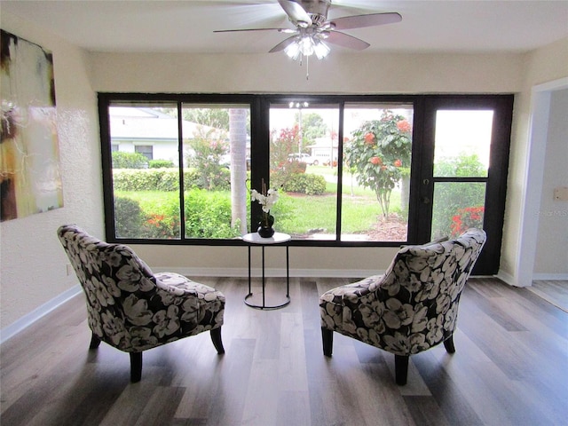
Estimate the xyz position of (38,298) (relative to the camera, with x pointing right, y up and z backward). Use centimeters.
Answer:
(-221, -77, -340)

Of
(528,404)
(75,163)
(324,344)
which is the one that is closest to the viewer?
(528,404)

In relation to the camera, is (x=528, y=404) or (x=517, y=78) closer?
(x=528, y=404)

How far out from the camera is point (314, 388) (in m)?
2.39

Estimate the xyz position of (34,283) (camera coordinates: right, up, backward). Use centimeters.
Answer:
(-221, -62, -334)

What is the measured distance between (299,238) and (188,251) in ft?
4.51

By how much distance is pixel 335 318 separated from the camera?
2664 mm

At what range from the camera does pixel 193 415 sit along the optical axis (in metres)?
2.13

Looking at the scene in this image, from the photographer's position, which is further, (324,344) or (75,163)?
(75,163)

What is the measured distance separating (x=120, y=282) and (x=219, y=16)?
7.19 ft

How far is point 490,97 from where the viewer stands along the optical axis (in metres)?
4.36

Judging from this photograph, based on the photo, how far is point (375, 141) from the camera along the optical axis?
4469 mm

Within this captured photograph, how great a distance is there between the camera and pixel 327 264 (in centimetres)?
463

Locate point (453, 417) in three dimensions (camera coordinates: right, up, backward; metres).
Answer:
(0.95, -1.15, -2.12)

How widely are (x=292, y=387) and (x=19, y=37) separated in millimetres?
3434

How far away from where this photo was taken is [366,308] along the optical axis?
8.14 ft

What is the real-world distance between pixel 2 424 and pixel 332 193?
3.56m

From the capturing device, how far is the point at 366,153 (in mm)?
4480

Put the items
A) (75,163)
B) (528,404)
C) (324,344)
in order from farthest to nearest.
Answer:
(75,163) → (324,344) → (528,404)

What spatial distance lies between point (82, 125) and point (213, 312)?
109 inches

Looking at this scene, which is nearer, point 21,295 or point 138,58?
point 21,295

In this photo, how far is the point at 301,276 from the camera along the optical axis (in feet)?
15.1

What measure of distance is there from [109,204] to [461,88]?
432 centimetres
